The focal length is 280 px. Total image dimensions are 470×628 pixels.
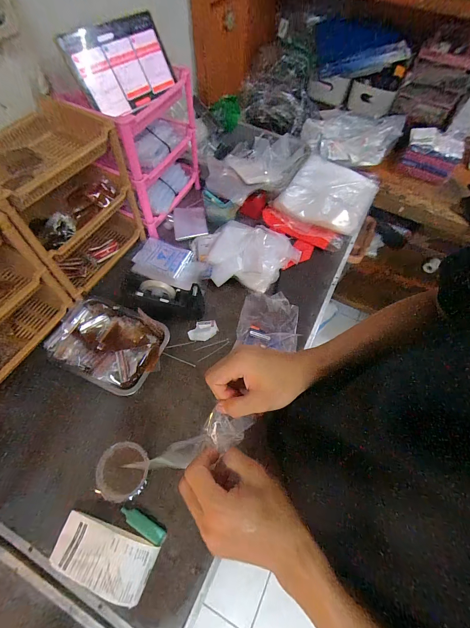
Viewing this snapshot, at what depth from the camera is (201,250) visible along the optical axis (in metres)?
0.848

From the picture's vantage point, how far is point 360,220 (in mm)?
886

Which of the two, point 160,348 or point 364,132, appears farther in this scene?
point 364,132

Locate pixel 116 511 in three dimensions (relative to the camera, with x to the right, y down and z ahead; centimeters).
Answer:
(-23.1, 38.5, 54.2)

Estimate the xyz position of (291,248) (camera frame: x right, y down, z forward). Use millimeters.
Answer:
(173, -199, 855)

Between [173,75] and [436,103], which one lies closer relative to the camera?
[173,75]

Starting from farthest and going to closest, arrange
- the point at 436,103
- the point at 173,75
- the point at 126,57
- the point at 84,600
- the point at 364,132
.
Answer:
the point at 436,103 → the point at 364,132 → the point at 173,75 → the point at 126,57 → the point at 84,600

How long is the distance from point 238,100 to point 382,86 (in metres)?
0.702

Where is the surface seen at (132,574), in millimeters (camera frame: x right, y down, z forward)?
(-170, 429, 458)

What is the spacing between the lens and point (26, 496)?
55.2 centimetres

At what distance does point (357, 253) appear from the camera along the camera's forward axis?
1356 millimetres

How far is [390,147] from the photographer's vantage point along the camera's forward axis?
40.60 inches

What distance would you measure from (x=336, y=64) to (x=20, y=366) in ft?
5.332

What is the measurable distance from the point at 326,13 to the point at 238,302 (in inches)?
50.95

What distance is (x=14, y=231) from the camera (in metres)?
0.497

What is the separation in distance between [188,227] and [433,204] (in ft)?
3.156

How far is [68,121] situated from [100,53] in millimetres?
177

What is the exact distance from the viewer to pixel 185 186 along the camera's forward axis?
3.094 ft

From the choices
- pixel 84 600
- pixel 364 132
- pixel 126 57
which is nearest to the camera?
pixel 84 600

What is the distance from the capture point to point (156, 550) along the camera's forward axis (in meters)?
0.490

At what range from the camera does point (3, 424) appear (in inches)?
23.71

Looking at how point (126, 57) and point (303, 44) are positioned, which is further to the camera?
point (303, 44)

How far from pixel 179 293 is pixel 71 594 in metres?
0.617
